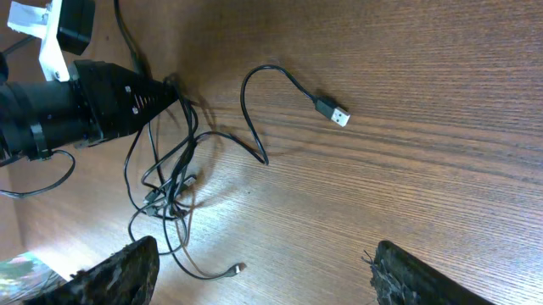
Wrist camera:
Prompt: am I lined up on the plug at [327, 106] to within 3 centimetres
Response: no

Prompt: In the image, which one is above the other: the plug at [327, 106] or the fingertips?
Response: the plug at [327, 106]

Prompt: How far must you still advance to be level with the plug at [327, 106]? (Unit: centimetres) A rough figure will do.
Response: 15

